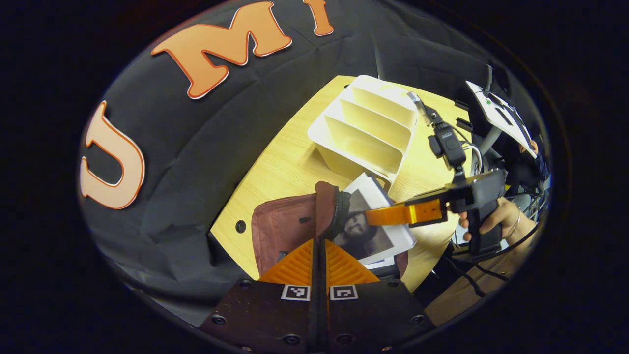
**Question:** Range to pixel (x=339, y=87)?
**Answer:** Roughly 69.5 centimeters

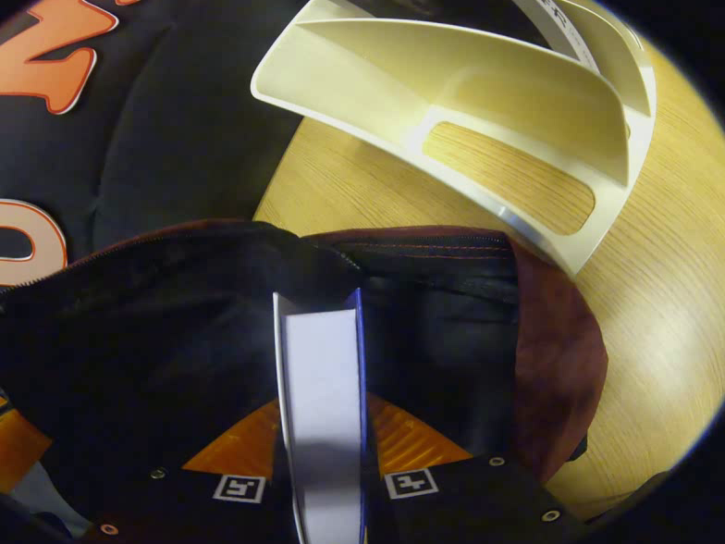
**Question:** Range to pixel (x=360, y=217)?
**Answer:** Roughly 34.7 centimeters

